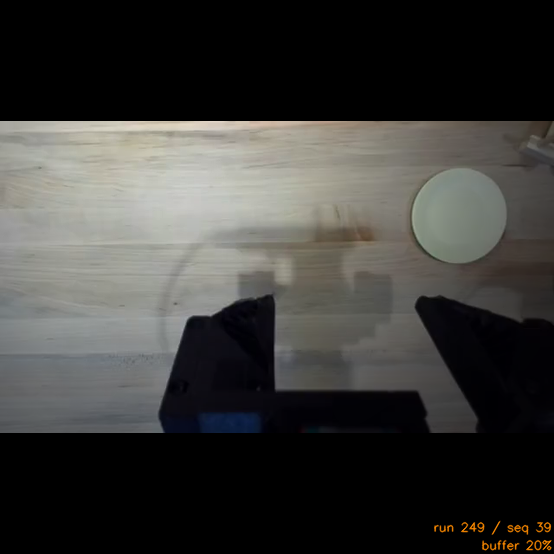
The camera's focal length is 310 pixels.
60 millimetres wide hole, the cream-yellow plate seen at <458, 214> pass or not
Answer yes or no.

no

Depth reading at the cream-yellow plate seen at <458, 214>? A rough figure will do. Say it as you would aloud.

three hundred eighty-seven millimetres

